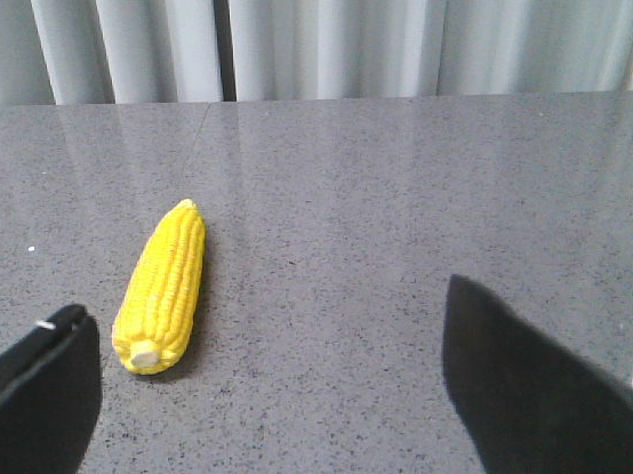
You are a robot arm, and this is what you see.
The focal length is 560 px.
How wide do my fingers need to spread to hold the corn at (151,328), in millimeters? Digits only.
47
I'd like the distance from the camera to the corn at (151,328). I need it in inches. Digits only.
13.7
